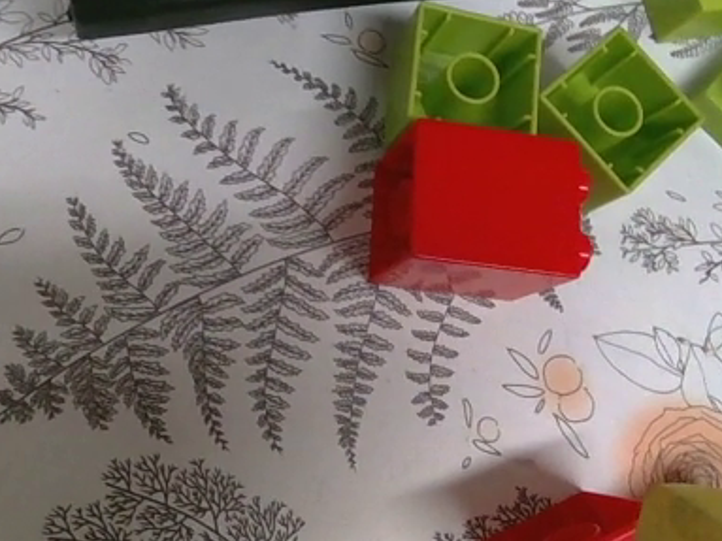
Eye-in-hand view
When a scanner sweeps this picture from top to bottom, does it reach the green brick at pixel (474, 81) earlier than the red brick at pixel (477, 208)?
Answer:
yes
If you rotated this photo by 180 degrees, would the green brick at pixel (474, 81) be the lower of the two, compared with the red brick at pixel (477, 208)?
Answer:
yes
